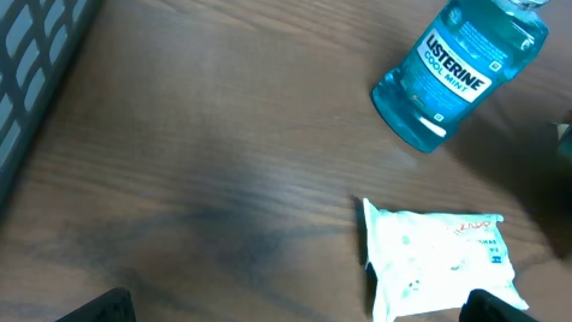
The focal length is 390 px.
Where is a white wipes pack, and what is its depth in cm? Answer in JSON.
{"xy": [436, 263], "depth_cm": 27.0}
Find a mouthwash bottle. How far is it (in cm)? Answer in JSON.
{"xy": [462, 60], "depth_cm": 26.5}
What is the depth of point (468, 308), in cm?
9.2
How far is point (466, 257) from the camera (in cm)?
27.8
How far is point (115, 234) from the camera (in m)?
0.243
